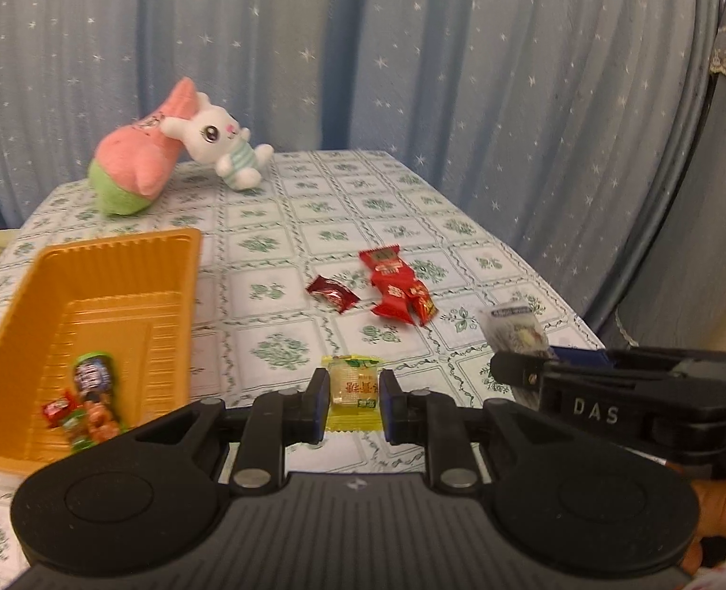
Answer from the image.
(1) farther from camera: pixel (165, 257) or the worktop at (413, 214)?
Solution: The worktop at (413, 214).
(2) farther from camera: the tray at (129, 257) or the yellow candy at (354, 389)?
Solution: The tray.
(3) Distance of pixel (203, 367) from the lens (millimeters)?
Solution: 286 millimeters.
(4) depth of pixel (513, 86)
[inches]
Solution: 28.0 inches.
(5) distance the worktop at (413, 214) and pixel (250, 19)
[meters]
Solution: 0.590 meters.
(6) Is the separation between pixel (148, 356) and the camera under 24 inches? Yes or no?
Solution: Yes.
